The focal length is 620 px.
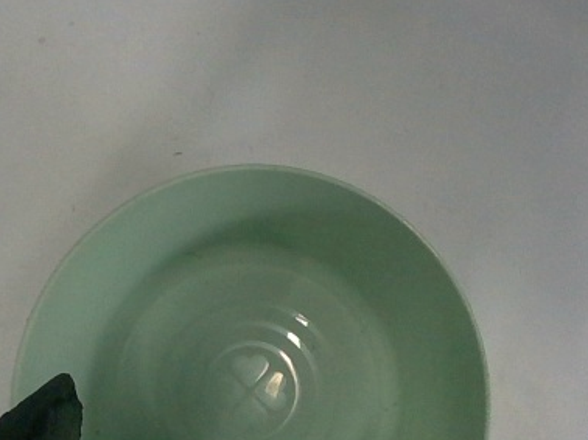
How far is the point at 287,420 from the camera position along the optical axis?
0.635 feet

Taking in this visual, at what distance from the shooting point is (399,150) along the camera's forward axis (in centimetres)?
22.4

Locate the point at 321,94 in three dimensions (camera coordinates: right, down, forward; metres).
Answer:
(0.009, -0.044, 0.224)

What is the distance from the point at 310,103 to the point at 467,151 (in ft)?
0.19

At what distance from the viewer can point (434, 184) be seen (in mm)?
223

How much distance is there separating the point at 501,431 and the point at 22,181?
0.17 metres

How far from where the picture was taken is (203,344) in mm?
196

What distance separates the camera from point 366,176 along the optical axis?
0.719ft

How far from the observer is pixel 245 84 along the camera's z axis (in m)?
0.22

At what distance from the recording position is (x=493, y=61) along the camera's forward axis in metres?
0.24

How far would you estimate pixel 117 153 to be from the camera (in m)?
0.21

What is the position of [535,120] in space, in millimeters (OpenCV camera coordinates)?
(89, -36, 236)

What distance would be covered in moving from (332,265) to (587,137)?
113mm

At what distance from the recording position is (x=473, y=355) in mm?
170

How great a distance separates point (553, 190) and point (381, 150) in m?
0.07

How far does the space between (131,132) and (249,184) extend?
51 millimetres

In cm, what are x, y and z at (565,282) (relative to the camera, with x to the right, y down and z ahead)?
(9.5, 2.2, 22.2)

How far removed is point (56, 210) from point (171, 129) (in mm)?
46
